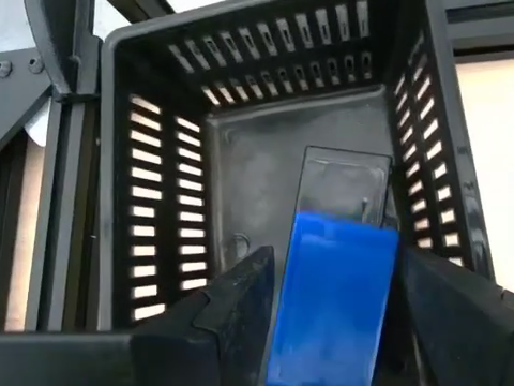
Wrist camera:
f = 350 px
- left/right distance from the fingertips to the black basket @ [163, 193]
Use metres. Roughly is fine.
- left 0.07m
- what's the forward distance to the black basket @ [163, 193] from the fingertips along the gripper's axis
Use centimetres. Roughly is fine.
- about 3cm
